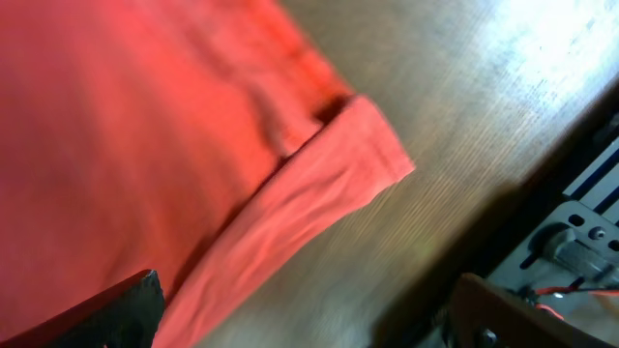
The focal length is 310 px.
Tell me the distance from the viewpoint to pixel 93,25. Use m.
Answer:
0.175 m.
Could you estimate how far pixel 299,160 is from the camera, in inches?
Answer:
7.6 in.
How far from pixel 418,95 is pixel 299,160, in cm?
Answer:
8.2 cm.
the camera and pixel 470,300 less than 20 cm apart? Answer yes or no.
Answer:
Yes.
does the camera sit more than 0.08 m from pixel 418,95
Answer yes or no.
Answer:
Yes.
